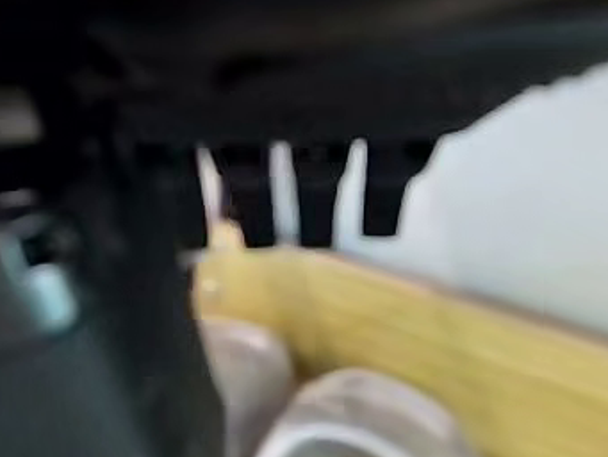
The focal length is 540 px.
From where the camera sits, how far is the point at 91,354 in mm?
68

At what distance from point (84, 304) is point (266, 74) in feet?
0.12

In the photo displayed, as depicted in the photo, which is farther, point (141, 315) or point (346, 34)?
point (141, 315)

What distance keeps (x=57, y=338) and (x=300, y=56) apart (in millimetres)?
44

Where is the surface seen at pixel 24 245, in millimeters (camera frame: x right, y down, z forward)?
(-31, 2, 61)

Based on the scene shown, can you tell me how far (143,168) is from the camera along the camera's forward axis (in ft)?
0.23

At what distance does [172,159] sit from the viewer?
0.08 metres

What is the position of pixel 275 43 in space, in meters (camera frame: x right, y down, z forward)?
(-0.003, -0.018, 0.052)

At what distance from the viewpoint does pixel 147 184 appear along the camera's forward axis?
0.07 m

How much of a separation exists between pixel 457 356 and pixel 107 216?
0.735 feet

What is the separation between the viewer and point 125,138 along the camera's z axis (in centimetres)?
6.7

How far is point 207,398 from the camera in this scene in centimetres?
8.7

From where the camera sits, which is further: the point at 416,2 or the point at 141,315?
the point at 141,315

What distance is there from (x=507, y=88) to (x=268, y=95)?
26mm

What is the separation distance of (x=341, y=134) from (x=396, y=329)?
0.708 ft

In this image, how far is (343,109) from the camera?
2.46 inches

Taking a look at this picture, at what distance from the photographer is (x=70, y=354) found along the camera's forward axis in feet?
0.22

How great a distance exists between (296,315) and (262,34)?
0.26 m

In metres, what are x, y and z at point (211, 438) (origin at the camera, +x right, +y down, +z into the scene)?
(-0.015, 0.035, 0.087)

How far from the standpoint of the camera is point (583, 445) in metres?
0.24

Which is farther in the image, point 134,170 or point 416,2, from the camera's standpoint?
point 134,170
